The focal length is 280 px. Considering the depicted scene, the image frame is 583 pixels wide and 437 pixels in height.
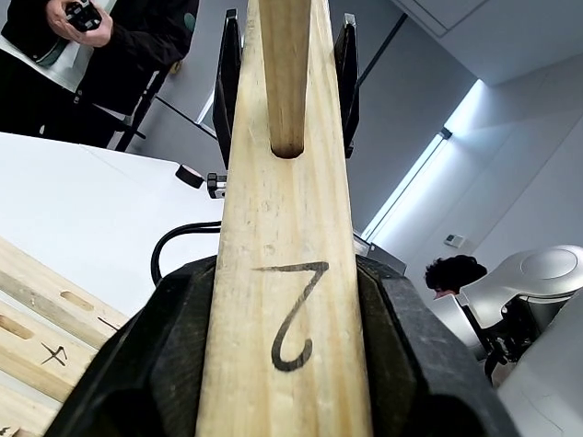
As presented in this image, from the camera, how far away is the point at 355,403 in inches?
2.40

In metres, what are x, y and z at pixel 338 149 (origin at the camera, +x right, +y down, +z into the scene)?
(0.017, -0.024, 0.101)

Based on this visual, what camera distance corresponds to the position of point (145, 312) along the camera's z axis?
60mm

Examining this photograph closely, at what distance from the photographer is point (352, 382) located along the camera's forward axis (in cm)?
6.3

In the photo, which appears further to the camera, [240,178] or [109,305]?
[109,305]

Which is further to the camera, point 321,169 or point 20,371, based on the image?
point 20,371

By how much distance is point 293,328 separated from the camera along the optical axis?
0.228 feet

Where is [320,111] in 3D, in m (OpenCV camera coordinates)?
(0.011, -0.040, 0.107)

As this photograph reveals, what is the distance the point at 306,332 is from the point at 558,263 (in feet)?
0.94

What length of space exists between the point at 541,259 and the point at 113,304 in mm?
438

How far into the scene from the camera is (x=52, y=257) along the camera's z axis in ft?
1.06

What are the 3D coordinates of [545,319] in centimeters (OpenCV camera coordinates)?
(21.5, 8.5, 22.8)

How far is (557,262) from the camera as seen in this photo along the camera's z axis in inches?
9.48

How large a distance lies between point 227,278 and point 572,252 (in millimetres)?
310

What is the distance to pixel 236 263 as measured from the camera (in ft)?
0.26

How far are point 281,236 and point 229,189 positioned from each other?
2.4cm

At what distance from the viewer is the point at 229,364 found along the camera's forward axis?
0.214 feet

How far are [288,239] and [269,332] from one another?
1.05 inches

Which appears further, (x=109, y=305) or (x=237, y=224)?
(x=109, y=305)

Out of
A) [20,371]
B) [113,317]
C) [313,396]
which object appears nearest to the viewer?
[313,396]

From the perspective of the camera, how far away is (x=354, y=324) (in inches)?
2.78

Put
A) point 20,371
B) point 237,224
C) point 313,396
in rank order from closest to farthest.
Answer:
point 313,396 → point 237,224 → point 20,371

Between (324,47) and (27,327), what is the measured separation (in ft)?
0.91
